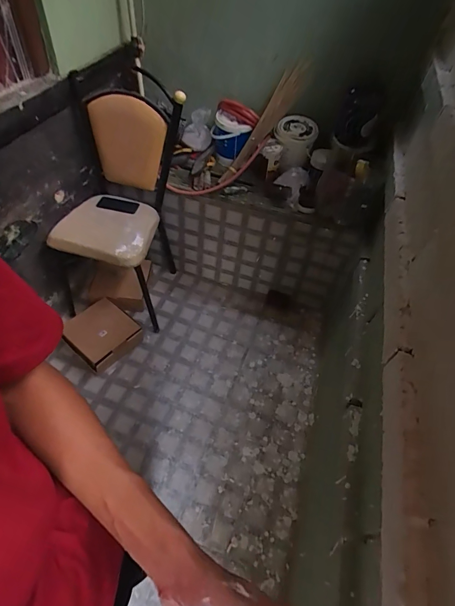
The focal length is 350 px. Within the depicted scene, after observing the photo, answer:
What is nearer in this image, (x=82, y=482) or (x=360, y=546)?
(x=82, y=482)

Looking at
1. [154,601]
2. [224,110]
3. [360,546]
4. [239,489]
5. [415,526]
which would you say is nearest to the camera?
[415,526]

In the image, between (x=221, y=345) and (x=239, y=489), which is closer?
(x=239, y=489)

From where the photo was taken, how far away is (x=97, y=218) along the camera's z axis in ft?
4.660

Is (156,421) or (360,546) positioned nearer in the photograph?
(360,546)

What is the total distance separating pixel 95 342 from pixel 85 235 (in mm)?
464

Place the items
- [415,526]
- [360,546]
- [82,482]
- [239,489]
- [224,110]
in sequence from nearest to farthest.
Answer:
[82,482]
[415,526]
[360,546]
[239,489]
[224,110]

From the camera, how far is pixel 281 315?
1.868 m

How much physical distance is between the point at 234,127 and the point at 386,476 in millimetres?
1403

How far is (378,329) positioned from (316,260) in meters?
0.545

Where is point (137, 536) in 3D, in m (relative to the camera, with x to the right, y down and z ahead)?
(-0.081, 0.211, 0.318)

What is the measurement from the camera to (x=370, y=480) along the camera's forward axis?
84.2cm

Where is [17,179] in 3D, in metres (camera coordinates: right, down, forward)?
(-0.717, -0.420, 1.202)

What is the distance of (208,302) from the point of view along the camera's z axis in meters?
1.840

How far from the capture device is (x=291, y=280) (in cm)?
174.3

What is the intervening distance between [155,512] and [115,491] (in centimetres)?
4.2

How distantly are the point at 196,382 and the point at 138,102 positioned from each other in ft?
3.701

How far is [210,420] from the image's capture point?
1496 mm

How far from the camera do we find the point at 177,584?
300mm

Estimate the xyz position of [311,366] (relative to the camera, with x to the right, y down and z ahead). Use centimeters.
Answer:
(39.6, 30.0, 166.9)

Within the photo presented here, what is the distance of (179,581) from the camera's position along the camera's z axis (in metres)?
0.299

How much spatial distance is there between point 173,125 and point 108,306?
81.3cm

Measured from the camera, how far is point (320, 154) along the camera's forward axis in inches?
58.46
